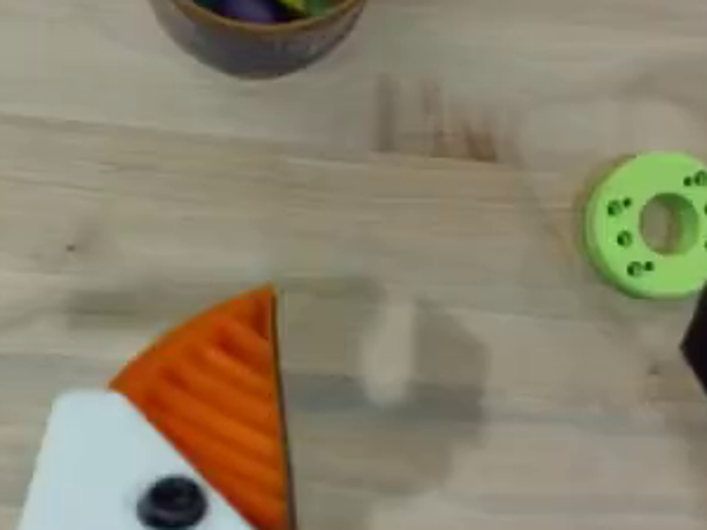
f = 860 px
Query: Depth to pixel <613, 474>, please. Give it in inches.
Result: 21 inches.
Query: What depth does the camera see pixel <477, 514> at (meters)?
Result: 0.52 meters.
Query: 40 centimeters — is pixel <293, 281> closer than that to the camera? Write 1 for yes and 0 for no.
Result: 0
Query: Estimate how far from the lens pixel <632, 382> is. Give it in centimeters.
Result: 55 centimeters.
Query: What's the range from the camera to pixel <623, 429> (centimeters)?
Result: 54 centimeters.
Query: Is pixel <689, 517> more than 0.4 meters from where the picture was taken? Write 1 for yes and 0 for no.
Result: 1
